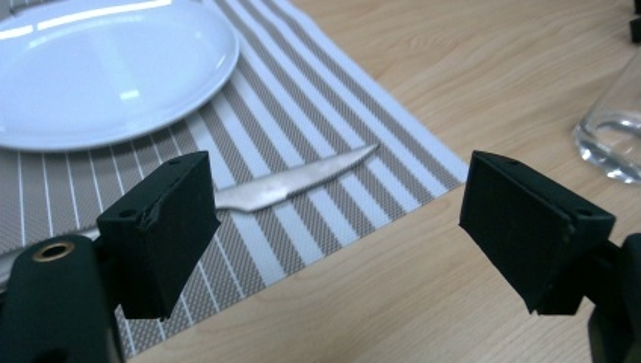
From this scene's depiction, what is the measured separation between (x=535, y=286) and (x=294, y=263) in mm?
117

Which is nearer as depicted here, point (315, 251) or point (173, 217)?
point (173, 217)

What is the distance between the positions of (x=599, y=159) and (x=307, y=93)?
0.212 metres

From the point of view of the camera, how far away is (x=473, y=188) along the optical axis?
98 millimetres

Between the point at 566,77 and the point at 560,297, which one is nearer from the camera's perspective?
the point at 560,297

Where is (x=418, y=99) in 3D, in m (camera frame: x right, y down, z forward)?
(0.078, -0.066, 0.263)

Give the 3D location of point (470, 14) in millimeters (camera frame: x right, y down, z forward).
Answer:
(166, -185, 359)

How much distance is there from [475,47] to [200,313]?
0.326m

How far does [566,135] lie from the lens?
9.68 inches

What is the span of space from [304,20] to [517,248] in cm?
31.3

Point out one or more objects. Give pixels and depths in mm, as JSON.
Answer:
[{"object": "placemat", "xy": [303, 99], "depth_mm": 254}, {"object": "knife", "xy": [295, 182], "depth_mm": 199}, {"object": "white plate", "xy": [99, 68], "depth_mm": 262}]

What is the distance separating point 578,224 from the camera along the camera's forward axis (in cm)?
6.7

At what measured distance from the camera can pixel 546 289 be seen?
7.4cm

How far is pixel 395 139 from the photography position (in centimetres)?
23.3

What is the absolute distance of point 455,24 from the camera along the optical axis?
0.343 meters

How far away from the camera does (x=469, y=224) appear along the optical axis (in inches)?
3.97

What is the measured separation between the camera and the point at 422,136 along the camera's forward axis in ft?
0.775

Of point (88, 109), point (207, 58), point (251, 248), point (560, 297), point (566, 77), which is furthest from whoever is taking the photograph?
point (566, 77)
